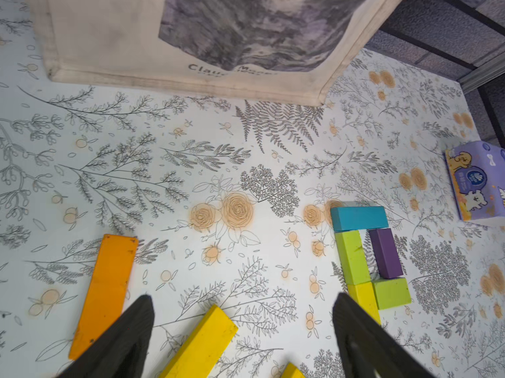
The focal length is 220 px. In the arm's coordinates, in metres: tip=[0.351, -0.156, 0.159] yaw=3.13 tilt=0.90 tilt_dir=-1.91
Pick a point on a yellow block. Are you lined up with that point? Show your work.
Yellow block: pixel (193, 362)
Where the gripper would land if lowered straight down: (185, 284)
Gap right in the picture ≈ 0.010 m
Gap up in the picture ≈ -0.057 m
Picture right, in the arm's axes = (cos(yaw), sin(yaw)) = (cos(3.13), sin(3.13)) = (-1.000, 0.012)
Picture up, in the arm's axes = (-sin(yaw), cos(yaw)) = (-0.012, -1.000)
Move = gap right × picture right + gap up × picture up = 0.010 × (-1.000, 0.012) + (-0.057) × (-0.012, -1.000) = (-0.009, 0.057) m
New position = tip + move = (0.351, -0.156) + (-0.009, 0.057) = (0.342, -0.099) m
Distance to move = √((-0.009)² + 0.057²) = 0.058 m
Lined up (within 0.02 m)? 0.058 ≥ 0.02, so no
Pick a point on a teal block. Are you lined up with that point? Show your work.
Teal block: pixel (350, 218)
Where the gripper would land if lowered straight down: (185, 284)
Gap right in the picture ≈ 0.210 m
Gap up in the picture ≈ 0.073 m
Picture right, in the arm's axes = (cos(yaw), sin(yaw)) = (cos(3.13), sin(3.13)) = (-1.000, 0.012)
Picture up, in the arm's axes = (-sin(yaw), cos(yaw)) = (-0.012, -1.000)
Move = gap right × picture right + gap up × picture up = 0.210 × (-1.000, 0.012) + 0.073 × (-0.012, -1.000) = (-0.211, -0.070) m
New position = tip + move = (0.351, -0.156) + (-0.211, -0.070) = (0.140, -0.226) m
Distance to move = √((-0.211)² + (-0.070)²) = 0.222 m
Lined up (within 0.02 m)? 0.222 ≥ 0.02, so no
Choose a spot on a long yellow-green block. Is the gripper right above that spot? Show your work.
Long yellow-green block: pixel (354, 268)
Where the gripper would land if lowered straight down: (185, 284)
Gap right in the picture ≈ 0.206 m
Gap up in the picture ≈ 0.014 m
Picture right, in the arm's axes = (cos(yaw), sin(yaw)) = (cos(3.13), sin(3.13)) = (-1.000, 0.012)
Picture up, in the arm's axes = (-sin(yaw), cos(yaw)) = (-0.012, -1.000)
Move = gap right × picture right + gap up × picture up = 0.206 × (-1.000, 0.012) + 0.014 × (-0.012, -1.000) = (-0.206, -0.012) m
New position = tip + move = (0.351, -0.156) + (-0.206, -0.012) = (0.145, -0.168) m
Distance to move = √((-0.206)² + (-0.012)²) = 0.206 m
Lined up (within 0.02 m)? 0.206 ≥ 0.02, so no
